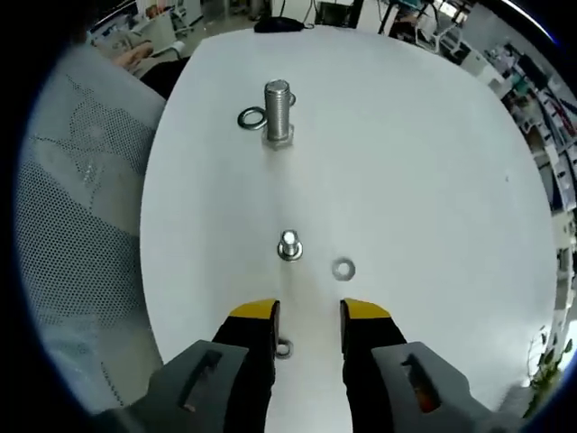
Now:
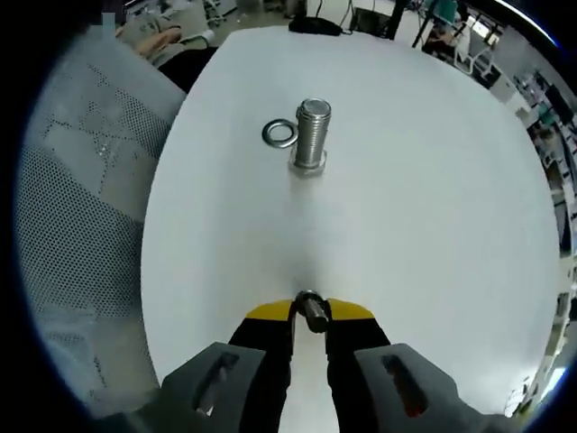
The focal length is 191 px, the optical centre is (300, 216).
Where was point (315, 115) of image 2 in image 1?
[277, 91]
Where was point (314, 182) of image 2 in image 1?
[285, 153]
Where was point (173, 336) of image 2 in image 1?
[174, 316]
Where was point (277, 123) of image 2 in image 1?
[250, 110]
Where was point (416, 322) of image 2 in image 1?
[405, 269]
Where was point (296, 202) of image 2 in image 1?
[272, 171]
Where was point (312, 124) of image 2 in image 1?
[275, 99]
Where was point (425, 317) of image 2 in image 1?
[414, 263]
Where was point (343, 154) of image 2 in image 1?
[310, 127]
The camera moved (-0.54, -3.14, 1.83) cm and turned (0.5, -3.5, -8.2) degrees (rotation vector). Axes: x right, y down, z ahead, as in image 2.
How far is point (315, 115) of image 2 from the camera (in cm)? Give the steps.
Same point in image 1: (277, 91)
Lens distortion: too large to triangulate
Depth by eye ≈ 9.6 cm
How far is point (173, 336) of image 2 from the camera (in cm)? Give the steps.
Same point in image 1: (174, 316)
Lens distortion: too large to triangulate
Depth by eye ≈ 11.7 cm
